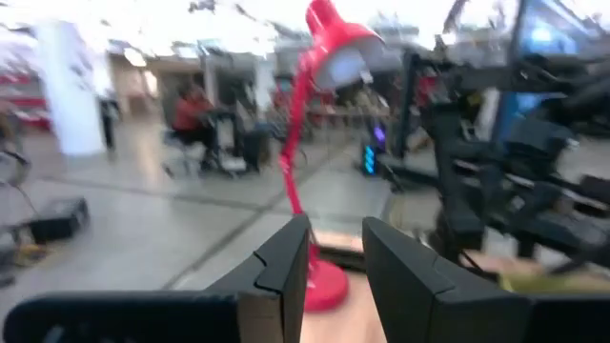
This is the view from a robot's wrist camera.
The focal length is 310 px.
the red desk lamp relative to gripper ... right: 5.1 cm, then up: 7.9 cm, then forward: 41.5 cm
